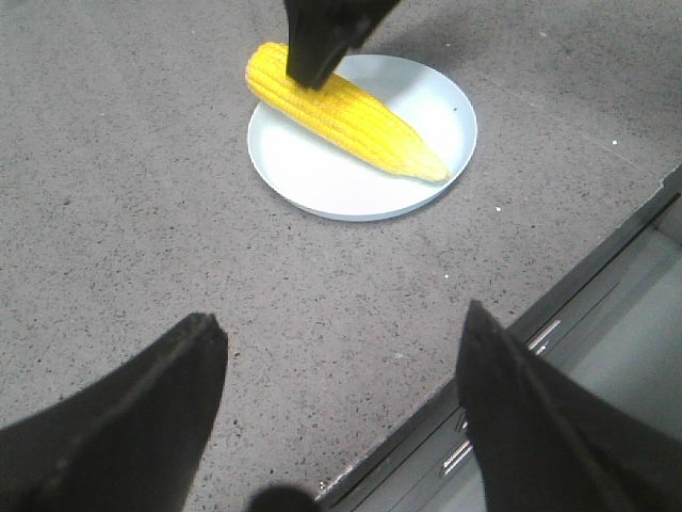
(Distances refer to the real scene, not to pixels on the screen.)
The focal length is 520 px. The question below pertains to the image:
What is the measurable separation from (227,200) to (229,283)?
0.251 feet

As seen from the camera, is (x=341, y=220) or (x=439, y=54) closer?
(x=341, y=220)

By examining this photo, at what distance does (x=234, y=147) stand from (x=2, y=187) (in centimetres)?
19.2

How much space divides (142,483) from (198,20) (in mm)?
562

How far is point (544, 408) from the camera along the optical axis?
0.269 ft

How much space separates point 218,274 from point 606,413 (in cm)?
31.7

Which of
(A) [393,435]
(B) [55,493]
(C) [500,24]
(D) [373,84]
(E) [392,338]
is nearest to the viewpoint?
(B) [55,493]

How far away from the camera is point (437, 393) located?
0.311 meters

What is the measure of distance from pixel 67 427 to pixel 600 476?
0.071m

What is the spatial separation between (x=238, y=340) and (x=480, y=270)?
0.168 meters

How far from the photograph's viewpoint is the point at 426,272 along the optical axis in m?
0.357

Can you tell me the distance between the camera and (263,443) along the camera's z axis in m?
0.299

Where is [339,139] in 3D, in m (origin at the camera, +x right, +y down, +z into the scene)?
(-0.002, -0.070, 0.394)

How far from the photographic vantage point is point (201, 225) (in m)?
0.396

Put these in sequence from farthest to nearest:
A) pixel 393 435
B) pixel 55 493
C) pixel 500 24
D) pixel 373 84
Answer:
pixel 500 24 > pixel 373 84 > pixel 393 435 > pixel 55 493

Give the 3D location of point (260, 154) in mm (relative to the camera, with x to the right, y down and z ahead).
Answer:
(-65, -62, 415)

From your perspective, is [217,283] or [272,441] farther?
[217,283]

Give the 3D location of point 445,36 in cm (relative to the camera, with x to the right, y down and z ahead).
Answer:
(10.2, -19.2, 51.5)

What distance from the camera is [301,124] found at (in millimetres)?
411

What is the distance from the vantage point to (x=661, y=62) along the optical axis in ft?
1.538

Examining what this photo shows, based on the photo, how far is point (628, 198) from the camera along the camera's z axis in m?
0.382

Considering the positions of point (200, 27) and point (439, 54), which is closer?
point (439, 54)

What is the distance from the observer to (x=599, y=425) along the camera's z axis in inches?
2.96
